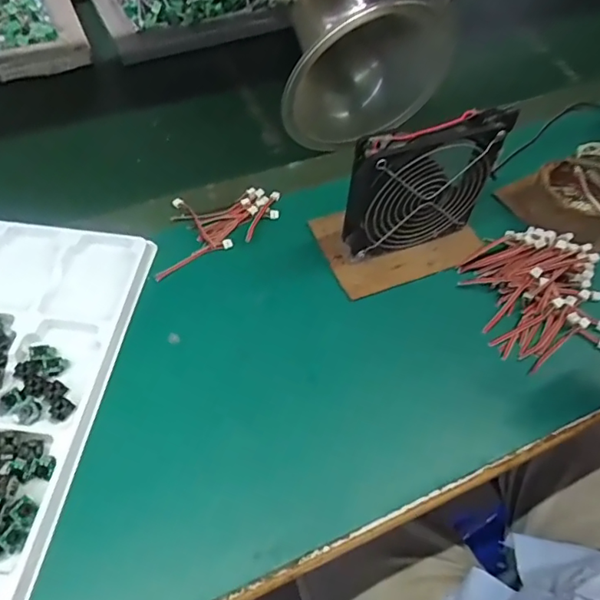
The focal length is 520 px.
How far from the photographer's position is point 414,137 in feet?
1.265

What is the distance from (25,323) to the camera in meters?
0.416

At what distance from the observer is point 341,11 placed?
1.601ft

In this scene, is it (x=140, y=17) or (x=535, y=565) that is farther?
(x=140, y=17)

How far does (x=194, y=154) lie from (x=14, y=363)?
28.9 centimetres

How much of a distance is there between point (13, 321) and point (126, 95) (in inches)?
14.43

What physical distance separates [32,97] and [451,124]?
51.0 cm

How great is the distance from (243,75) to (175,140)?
0.158m

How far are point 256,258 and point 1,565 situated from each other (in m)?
0.282

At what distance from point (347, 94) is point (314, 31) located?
0.264 ft

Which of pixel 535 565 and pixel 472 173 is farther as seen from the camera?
pixel 535 565

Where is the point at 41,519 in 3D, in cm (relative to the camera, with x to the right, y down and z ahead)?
(-16.8, 14.2, 34.5)

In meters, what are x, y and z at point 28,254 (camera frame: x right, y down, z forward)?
(-0.235, -0.040, 0.456)

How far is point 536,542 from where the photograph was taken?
497 millimetres

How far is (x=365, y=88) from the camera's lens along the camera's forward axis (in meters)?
0.571

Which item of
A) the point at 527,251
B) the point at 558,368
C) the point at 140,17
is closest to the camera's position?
the point at 558,368

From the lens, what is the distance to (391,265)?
47.1 centimetres

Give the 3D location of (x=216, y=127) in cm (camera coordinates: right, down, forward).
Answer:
(-9.2, -19.1, 57.7)

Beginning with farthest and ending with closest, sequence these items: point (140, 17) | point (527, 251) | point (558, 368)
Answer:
point (140, 17) > point (527, 251) > point (558, 368)

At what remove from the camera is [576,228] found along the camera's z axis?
0.473 m

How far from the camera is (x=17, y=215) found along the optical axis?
48.2 centimetres

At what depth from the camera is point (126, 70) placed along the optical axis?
64.4 centimetres

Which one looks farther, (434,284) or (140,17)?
(140,17)
